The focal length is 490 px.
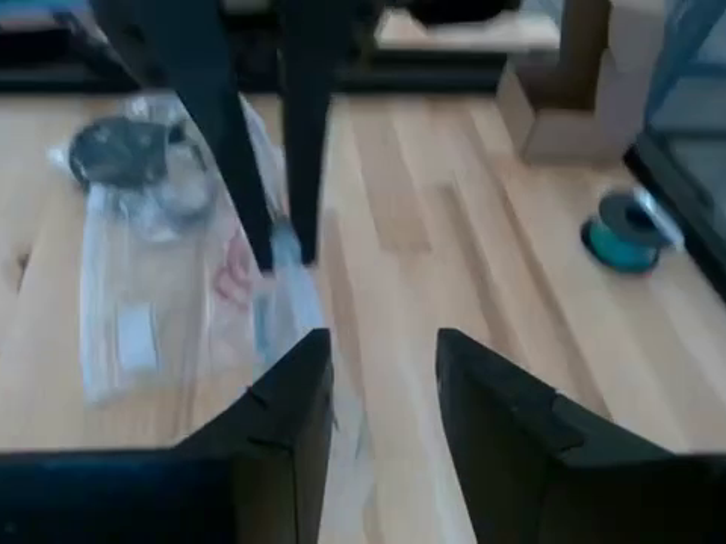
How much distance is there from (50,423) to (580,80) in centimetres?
54.8

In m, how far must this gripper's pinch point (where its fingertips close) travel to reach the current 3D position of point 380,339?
0.239

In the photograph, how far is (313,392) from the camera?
0.241ft

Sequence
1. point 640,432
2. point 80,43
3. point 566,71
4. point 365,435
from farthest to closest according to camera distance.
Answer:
point 566,71 > point 80,43 > point 640,432 > point 365,435

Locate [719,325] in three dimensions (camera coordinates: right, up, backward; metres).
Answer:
(0.278, -0.042, -0.390)

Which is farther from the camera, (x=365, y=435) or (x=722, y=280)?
(x=722, y=280)

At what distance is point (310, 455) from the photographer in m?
0.067

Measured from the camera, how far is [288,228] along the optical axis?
136 millimetres

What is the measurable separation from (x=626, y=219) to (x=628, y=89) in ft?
0.395

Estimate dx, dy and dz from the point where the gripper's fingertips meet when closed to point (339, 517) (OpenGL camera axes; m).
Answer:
(-0.020, -0.119, -0.165)

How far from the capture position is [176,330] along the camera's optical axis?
0.329 metres

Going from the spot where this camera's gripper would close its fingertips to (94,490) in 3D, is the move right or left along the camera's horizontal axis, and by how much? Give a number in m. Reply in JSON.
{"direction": "left", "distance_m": 0.027}

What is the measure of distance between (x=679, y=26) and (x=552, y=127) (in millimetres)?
1235

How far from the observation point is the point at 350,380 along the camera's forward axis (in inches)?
12.82

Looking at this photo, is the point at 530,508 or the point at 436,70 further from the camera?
the point at 436,70

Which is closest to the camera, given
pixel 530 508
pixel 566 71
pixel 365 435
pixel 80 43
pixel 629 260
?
pixel 530 508

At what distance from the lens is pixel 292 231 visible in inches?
5.35

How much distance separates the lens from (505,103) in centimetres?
51.4

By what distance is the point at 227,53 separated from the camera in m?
0.124

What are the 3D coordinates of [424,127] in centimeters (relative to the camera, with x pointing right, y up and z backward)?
(6.2, 14.7, -50.0)

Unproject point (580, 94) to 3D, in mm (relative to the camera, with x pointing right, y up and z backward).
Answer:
(224, 184, -512)

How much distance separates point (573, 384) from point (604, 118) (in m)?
0.255

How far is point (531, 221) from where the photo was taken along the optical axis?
43.6 centimetres

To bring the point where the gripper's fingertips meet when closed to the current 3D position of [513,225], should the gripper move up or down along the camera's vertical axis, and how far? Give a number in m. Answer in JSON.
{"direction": "up", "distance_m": 0.058}

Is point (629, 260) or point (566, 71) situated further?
point (566, 71)

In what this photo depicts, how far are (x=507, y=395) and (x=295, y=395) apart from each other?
1.26 inches

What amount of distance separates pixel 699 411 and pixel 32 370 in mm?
443
